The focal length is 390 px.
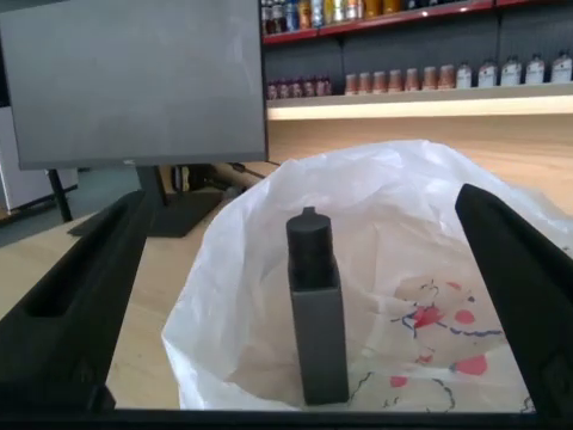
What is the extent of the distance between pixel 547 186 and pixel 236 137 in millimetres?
437

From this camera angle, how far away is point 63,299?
0.081 metres

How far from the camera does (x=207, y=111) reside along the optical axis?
24.30 inches

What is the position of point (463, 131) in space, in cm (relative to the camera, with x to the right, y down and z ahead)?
(24.0, -11.2, 53.1)

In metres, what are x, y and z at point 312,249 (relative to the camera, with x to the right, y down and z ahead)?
(0.017, 0.023, 0.260)

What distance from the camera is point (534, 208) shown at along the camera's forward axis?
0.992 feet

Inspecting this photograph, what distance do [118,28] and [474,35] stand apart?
1684 mm

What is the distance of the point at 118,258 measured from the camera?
0.092 meters

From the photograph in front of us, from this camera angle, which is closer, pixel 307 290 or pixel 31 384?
pixel 31 384

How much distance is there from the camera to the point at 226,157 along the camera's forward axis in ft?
2.017

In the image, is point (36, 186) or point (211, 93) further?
point (36, 186)

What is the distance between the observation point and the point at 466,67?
1.742m

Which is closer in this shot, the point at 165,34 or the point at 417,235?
the point at 417,235

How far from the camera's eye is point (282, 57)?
7.244ft

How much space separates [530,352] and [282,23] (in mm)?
2121

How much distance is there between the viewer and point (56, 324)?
71 millimetres

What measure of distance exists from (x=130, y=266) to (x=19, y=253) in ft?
2.274

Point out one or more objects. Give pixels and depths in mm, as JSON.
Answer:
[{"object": "bottle", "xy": [315, 312], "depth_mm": 258}, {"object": "bag", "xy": [448, 227], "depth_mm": 343}]
